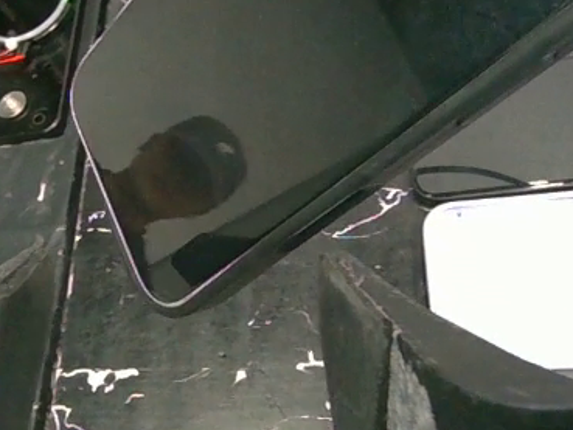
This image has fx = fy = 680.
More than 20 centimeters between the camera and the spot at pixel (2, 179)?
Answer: Yes
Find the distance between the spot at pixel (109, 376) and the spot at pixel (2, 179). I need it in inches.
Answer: Best guess: 5.9 inches.
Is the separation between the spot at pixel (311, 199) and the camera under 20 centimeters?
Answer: Yes
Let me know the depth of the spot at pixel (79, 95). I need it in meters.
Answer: It's 0.170 meters away.
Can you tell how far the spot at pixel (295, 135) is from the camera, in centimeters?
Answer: 12.8 centimeters, roughly.
